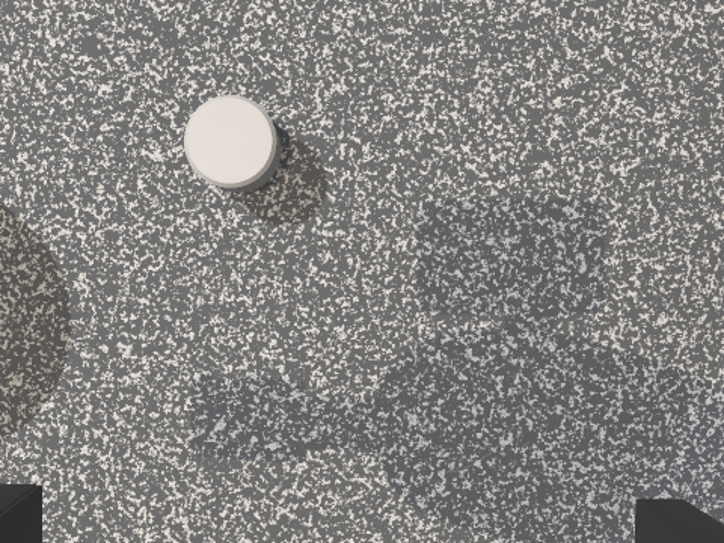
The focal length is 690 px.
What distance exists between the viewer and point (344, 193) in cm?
23.8

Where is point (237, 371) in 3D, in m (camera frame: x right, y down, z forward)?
(-0.044, 0.035, 0.239)

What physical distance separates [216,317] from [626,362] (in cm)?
14.4

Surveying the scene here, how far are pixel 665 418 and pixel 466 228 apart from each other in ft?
0.316

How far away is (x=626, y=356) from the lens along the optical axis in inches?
9.57

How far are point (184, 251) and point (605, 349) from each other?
0.151 m

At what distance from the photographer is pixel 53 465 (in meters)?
0.237

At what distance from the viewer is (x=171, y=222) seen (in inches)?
9.31

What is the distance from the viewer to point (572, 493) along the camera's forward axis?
0.244m

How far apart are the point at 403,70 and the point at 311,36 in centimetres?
3.4

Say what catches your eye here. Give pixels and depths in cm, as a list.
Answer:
- cylinder (233, 144): 21.7 cm

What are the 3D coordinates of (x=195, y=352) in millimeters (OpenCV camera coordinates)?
(-59, 28, 238)

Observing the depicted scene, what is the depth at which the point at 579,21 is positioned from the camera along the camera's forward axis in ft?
0.785

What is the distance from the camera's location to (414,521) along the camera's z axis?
0.794 ft

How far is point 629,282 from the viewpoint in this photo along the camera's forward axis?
0.795ft
